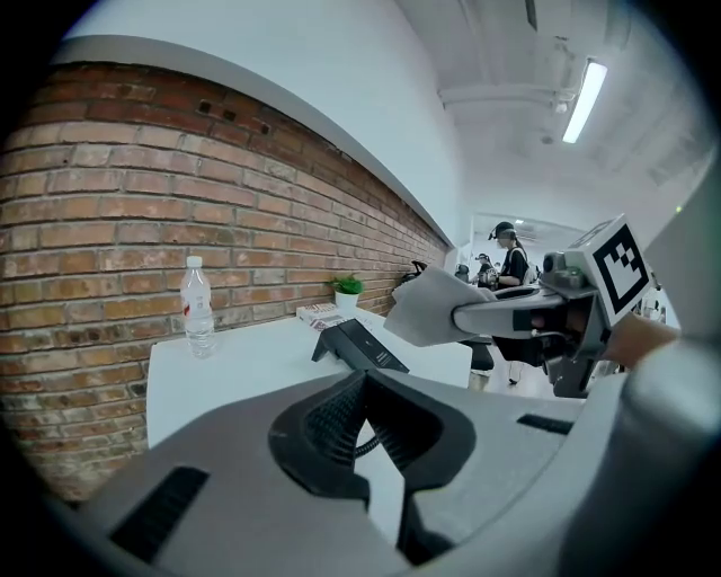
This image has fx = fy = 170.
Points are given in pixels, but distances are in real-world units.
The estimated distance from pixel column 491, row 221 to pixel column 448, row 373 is 3423 millimetres.
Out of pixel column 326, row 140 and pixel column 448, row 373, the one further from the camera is pixel column 326, row 140.
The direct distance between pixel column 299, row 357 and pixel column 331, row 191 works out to 630 millimetres.
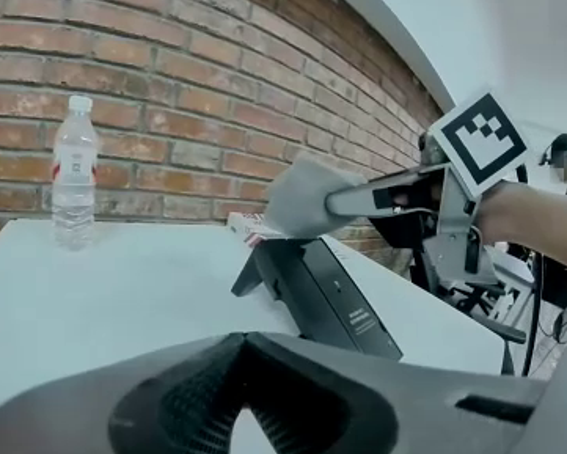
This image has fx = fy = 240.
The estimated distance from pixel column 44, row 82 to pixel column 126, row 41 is 166 millimetres.
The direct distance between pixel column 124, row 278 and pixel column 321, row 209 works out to 274 millimetres.
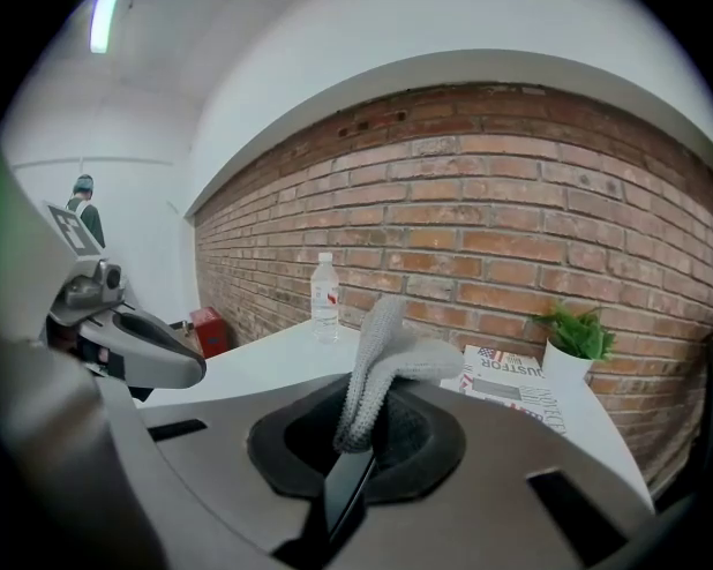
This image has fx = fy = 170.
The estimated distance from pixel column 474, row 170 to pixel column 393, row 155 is 209 millimetres.
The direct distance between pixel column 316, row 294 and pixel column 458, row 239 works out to 349 millimetres.
